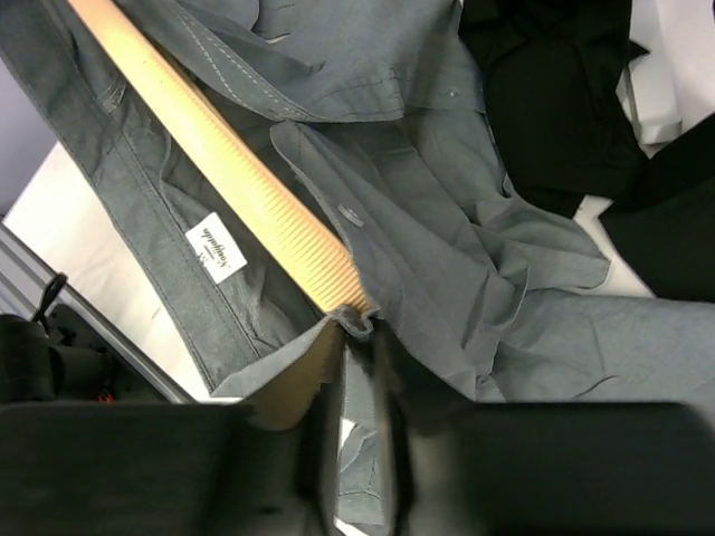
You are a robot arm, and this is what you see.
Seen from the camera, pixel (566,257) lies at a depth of 351 mm.
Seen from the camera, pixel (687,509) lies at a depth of 30 mm.
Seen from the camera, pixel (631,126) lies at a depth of 374 mm.
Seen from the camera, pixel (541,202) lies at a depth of 383 mm.
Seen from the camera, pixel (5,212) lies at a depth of 596 mm.
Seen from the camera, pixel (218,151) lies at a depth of 148 mm.
